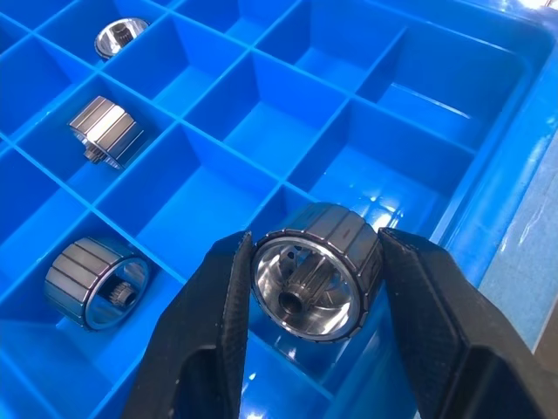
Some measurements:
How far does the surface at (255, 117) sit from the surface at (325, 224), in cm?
Approx. 10.6 cm.
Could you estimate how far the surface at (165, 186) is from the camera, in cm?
Approx. 16.0 cm.
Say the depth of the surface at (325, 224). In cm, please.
Approx. 9.6 cm.
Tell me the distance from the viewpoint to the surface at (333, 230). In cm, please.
Approx. 9.4 cm.
